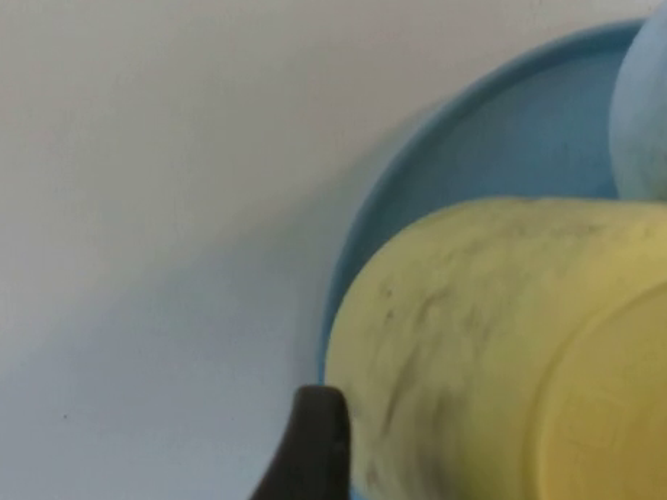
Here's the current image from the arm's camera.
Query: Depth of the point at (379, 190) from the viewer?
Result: 9.9 inches
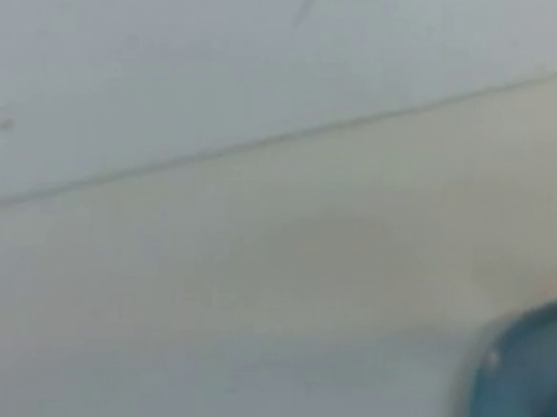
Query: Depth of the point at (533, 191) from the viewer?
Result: 25.0 inches
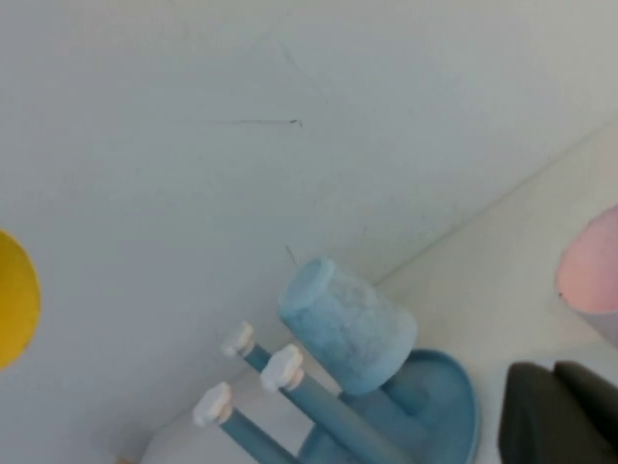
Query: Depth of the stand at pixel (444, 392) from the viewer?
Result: 18.1 inches
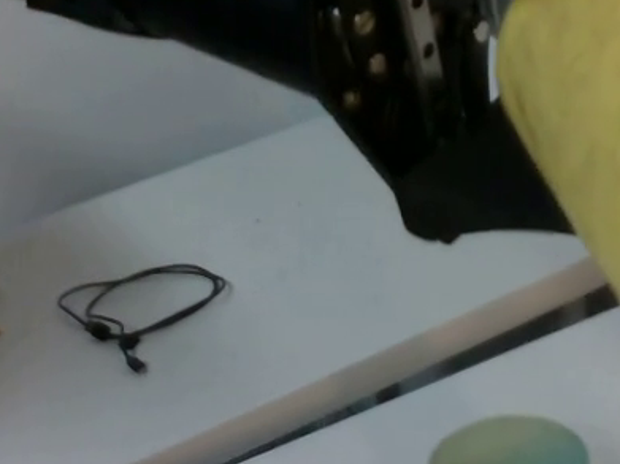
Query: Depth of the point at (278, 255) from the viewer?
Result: 38.5 inches
